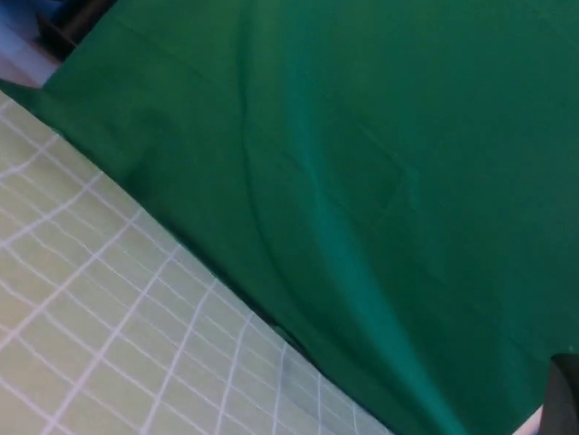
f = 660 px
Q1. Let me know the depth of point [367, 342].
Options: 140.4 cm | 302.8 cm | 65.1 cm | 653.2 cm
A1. 65.1 cm

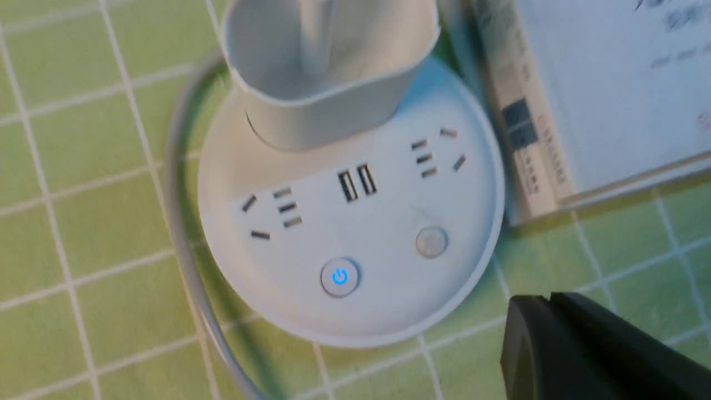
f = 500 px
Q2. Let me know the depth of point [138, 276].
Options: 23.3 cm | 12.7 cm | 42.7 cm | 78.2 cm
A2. 23.3 cm

